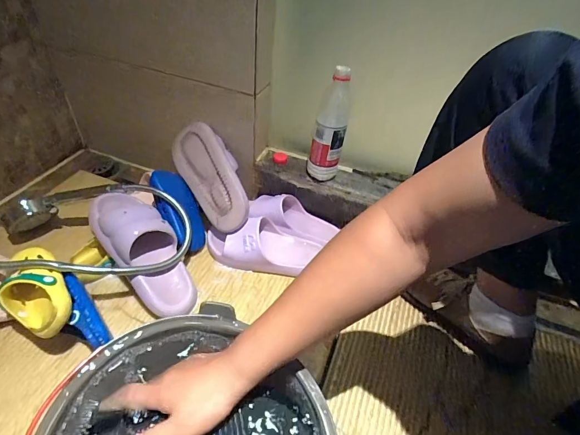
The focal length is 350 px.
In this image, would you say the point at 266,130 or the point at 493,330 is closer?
the point at 493,330

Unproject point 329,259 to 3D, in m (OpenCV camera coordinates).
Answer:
(0.037, 0.039, 0.336)

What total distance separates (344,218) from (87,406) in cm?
56.6

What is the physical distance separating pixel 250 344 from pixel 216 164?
444 millimetres

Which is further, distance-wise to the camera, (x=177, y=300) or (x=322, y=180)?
(x=322, y=180)

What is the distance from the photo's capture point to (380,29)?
644 millimetres

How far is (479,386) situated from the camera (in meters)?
0.560

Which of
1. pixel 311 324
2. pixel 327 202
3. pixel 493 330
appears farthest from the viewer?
pixel 327 202

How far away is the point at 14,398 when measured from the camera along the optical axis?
48.4cm

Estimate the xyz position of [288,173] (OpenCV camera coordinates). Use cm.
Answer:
(-0.5, -9.5, 76.0)

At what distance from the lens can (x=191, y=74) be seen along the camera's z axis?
2.249ft

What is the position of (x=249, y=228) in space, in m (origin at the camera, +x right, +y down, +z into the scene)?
(-0.080, 0.021, 0.674)

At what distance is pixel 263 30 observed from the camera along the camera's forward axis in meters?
0.557

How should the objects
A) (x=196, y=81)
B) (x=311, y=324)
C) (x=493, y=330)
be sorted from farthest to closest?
(x=196, y=81) > (x=493, y=330) > (x=311, y=324)

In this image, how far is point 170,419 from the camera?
0.322m

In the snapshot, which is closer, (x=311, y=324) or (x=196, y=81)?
(x=311, y=324)

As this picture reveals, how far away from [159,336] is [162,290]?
205 millimetres

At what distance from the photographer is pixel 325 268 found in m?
0.332

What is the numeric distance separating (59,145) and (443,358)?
964 millimetres

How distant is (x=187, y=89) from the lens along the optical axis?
739 millimetres

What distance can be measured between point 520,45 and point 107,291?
0.698 metres

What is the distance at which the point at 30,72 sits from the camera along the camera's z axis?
0.747m

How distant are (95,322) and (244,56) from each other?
0.498m
